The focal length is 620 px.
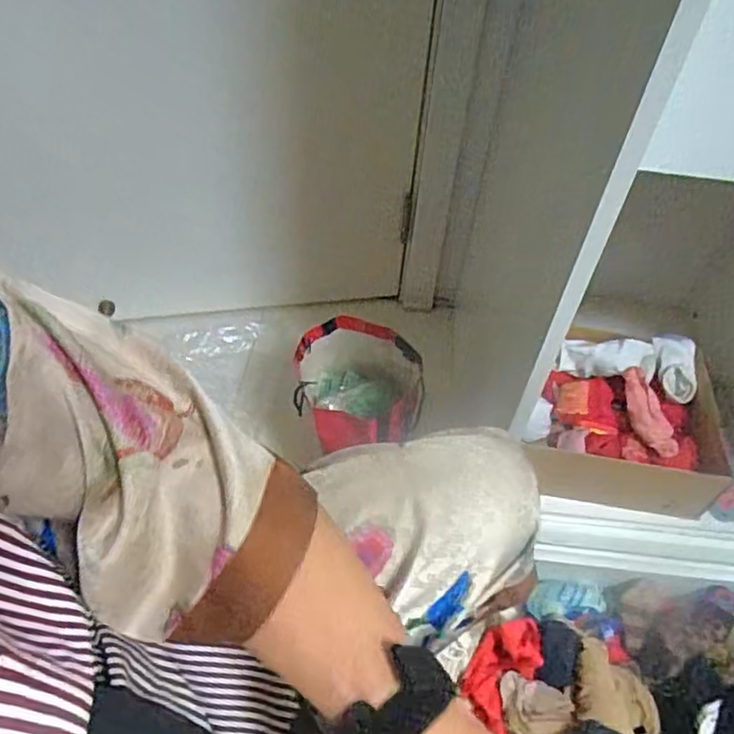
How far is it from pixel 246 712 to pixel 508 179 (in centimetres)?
87.4

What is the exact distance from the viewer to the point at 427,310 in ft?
4.370

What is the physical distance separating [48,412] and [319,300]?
110.0cm

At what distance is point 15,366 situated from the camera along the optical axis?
23.3 centimetres

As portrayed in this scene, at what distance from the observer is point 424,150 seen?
1008mm

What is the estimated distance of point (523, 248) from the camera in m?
1.170

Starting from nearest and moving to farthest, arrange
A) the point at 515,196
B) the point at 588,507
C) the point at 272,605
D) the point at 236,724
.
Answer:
the point at 272,605 → the point at 236,724 → the point at 588,507 → the point at 515,196

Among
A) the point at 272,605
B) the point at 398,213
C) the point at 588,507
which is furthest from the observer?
the point at 398,213

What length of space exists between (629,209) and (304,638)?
1050 mm

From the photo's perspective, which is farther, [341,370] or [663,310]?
[663,310]

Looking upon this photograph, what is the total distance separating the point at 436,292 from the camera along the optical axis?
130.8cm

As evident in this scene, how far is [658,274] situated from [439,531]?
0.963m

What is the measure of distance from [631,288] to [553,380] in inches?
14.64

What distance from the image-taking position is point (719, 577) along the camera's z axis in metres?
0.847

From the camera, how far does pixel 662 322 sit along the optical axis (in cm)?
120.4

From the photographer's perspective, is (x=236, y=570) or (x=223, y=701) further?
(x=223, y=701)

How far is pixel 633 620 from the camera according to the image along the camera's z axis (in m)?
0.833

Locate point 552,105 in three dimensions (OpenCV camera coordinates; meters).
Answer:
(0.245, -0.342, 0.805)

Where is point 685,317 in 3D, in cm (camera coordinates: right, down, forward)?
(62.1, -9.6, 118.2)

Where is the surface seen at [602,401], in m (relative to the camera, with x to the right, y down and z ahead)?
(0.366, 0.054, 0.946)

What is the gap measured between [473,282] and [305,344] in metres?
0.499

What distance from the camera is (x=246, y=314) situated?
120.1 centimetres

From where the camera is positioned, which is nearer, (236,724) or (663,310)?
(236,724)
